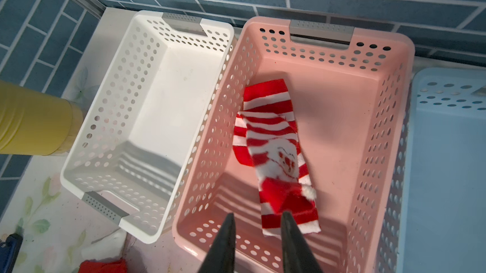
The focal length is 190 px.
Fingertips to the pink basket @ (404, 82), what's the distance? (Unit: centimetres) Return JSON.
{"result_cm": 22.2}

